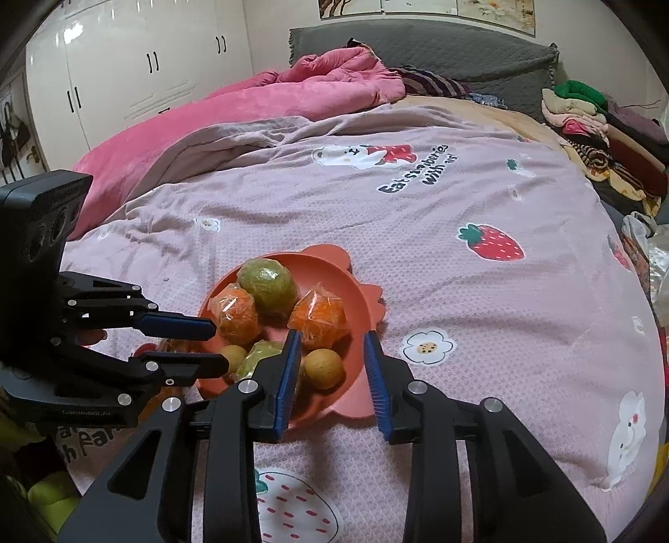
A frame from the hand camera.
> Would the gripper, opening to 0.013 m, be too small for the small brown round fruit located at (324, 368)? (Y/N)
Y
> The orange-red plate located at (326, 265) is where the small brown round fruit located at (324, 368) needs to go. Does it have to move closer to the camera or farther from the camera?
farther
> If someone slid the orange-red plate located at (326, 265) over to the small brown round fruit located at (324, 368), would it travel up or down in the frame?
down
